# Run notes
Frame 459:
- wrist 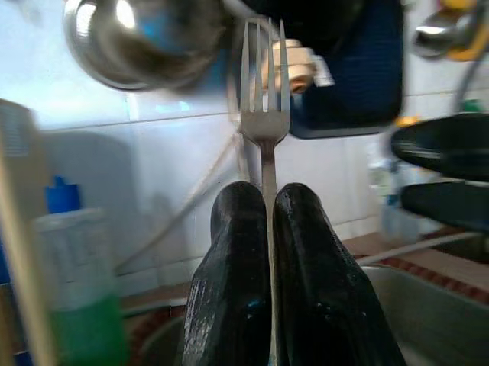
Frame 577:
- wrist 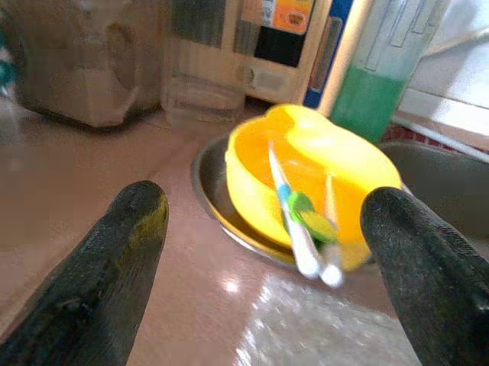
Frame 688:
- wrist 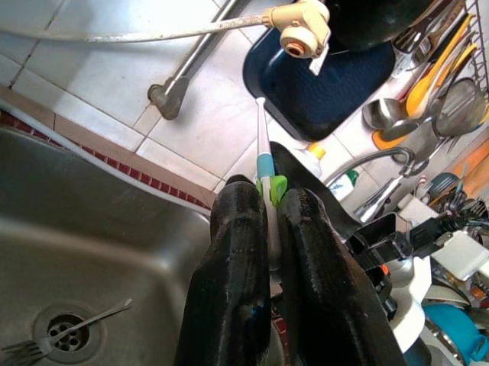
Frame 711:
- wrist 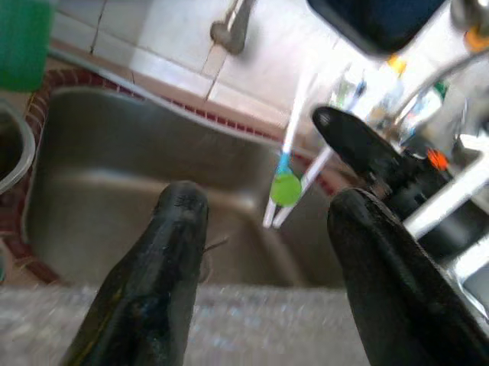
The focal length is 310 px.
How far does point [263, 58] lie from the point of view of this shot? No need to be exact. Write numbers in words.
fifty-four centimetres
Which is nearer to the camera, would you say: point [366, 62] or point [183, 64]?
point [183, 64]
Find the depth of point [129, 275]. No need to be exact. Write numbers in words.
six centimetres
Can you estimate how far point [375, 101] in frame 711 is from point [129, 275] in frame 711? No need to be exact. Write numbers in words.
sixty-three centimetres
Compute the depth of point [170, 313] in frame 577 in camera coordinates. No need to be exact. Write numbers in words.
fifteen centimetres
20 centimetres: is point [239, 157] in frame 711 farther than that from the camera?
yes
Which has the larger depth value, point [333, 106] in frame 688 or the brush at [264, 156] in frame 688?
point [333, 106] in frame 688
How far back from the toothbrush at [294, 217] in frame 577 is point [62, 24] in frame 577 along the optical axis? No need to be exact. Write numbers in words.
nine centimetres
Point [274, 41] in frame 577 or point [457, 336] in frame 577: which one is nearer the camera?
point [457, 336] in frame 577
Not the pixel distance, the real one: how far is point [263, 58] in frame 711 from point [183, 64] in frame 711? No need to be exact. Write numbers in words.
fourteen centimetres
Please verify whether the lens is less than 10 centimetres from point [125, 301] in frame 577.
yes
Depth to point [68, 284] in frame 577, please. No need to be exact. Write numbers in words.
six centimetres
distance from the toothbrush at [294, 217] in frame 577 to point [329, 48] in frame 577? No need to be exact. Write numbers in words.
twenty-three centimetres
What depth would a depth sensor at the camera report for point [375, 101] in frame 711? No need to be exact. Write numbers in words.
sixty centimetres
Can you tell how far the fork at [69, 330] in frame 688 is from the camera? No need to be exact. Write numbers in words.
thirty-seven centimetres
